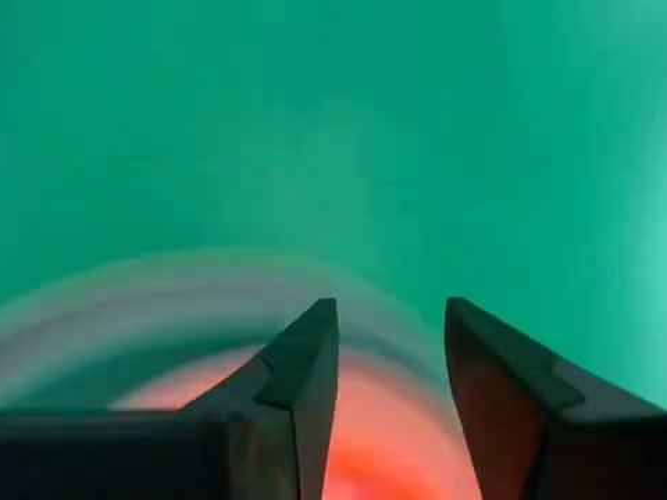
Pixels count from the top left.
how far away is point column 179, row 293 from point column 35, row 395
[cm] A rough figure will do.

About 6 cm.

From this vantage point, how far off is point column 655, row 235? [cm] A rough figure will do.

It's 26 cm away.

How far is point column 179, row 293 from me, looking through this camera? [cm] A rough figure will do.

It's about 18 cm away.

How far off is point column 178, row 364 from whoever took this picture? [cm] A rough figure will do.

Around 18 cm.

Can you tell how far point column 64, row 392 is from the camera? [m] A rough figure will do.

Around 0.16 m.

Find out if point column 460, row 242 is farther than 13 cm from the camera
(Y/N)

Y

